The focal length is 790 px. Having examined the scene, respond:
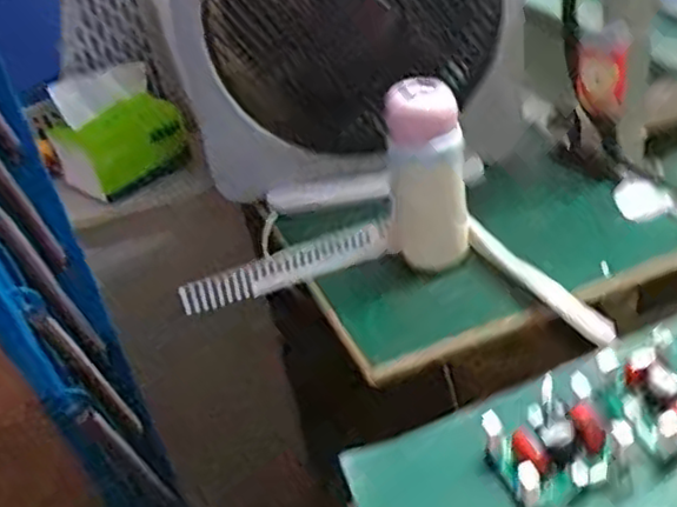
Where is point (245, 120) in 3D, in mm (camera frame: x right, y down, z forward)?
(-108, -165, 999)

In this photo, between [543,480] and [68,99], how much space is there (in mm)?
800

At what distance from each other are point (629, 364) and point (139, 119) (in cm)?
68.4

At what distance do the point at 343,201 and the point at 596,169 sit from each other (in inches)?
12.35

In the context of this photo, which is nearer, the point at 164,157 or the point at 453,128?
the point at 453,128

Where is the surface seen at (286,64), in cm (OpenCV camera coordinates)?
(-5.5, -22.4, 94.2)

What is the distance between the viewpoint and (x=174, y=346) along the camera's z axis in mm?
1156

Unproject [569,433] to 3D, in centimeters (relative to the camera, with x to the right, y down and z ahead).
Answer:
(16.1, 12.4, 52.9)

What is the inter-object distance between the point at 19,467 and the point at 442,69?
0.640 metres

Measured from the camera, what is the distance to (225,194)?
3.410 ft

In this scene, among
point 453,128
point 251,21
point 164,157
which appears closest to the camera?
point 453,128

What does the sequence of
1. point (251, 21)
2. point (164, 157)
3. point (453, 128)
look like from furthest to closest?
1. point (164, 157)
2. point (251, 21)
3. point (453, 128)

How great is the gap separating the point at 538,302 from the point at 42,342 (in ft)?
1.559

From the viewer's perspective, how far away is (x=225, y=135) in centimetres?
100.8

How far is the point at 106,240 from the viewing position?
1.050 m

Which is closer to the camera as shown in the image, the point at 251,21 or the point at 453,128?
the point at 453,128

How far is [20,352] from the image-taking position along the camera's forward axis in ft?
2.640

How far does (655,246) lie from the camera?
816 millimetres

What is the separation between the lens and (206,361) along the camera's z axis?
1.184m

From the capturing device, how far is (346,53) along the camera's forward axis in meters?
0.929

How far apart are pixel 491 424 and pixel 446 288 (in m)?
0.231

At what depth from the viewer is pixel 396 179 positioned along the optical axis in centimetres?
76.6
